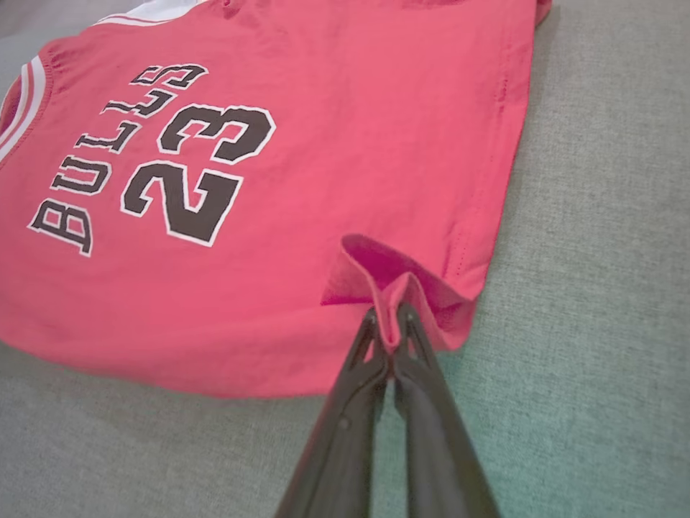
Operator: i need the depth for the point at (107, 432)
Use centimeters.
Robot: Maybe 18.0 cm.
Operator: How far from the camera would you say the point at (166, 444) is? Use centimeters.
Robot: Maybe 16.7 cm.
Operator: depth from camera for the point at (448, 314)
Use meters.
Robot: Around 0.138 m.
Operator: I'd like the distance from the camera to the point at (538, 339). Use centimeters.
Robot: 13.4 cm.
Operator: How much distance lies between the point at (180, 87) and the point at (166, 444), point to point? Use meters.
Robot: approx 0.229 m
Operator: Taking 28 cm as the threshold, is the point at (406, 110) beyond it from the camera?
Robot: No
